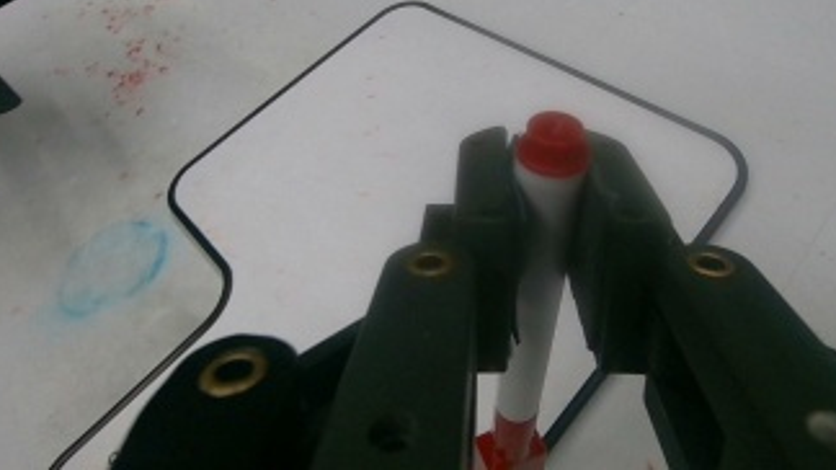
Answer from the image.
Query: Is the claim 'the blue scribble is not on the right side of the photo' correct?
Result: Yes.
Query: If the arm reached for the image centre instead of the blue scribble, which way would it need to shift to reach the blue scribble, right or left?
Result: Left.
